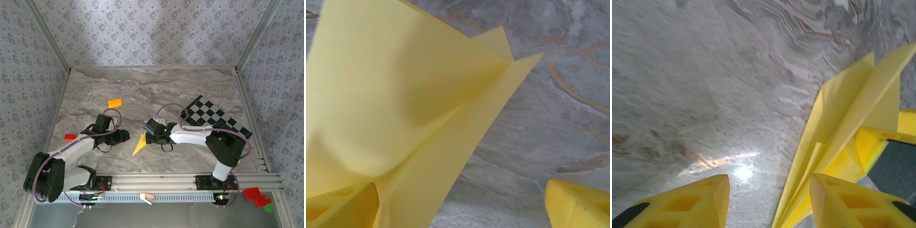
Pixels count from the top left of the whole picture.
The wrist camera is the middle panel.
Query: How much is the distance from the paper near (395, 91) to point (418, 121)? A rough figure will do.
Result: approximately 2 centimeters
Query: How much is the distance from point (416, 42) to point (322, 23)? A rough figure will do.
Result: approximately 5 centimeters
Query: How much is the distance from point (409, 227) to point (366, 39)? A rough figure will do.
Result: approximately 10 centimeters
Query: How much is the distance from point (541, 166) to point (523, 5)? A rough figure will do.
Result: approximately 8 centimeters
Query: Need depth of the paper near (395, 91) from the camera. A rough figure will do.
Result: approximately 10 centimeters
